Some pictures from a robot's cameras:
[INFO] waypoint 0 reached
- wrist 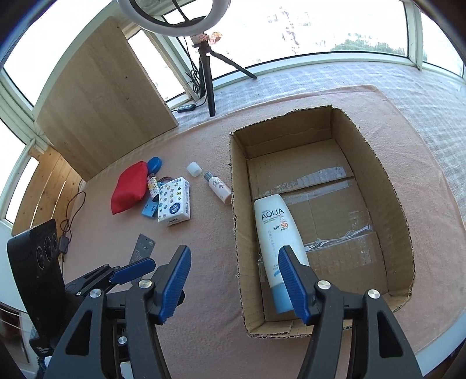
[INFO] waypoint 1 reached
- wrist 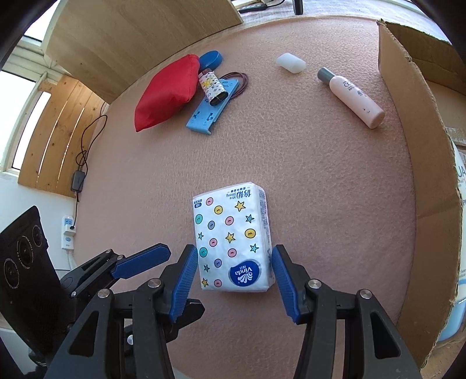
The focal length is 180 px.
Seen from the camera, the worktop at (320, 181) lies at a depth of 4.8in.
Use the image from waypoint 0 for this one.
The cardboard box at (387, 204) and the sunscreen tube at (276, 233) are 5.1in apart.
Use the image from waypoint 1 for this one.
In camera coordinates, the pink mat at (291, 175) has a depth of 5.2in.
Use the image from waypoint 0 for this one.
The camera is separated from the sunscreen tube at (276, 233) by 7.4in.
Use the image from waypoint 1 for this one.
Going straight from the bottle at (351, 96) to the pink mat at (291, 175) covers 3.3in.
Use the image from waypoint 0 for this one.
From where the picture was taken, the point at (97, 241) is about 14.8in away.
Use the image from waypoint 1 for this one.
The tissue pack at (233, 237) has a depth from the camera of 4.6in.
